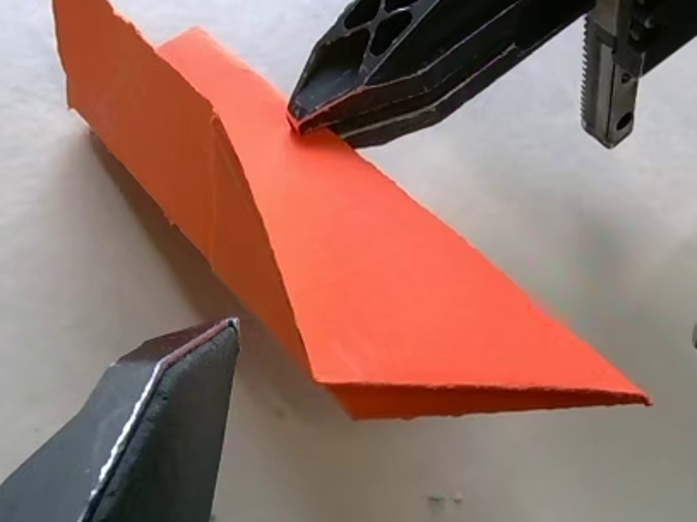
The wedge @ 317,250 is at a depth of 12 cm.
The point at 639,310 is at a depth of 19 cm.
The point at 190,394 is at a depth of 8 cm.
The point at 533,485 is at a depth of 15 cm.
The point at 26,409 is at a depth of 14 cm.
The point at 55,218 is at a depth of 17 cm.
